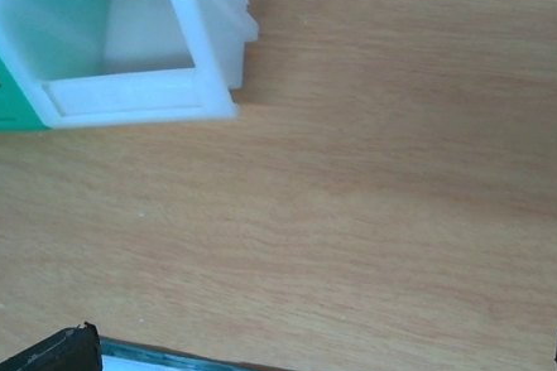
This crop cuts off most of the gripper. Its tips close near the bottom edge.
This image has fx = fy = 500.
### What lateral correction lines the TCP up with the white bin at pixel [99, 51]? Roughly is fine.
15 cm to the left.

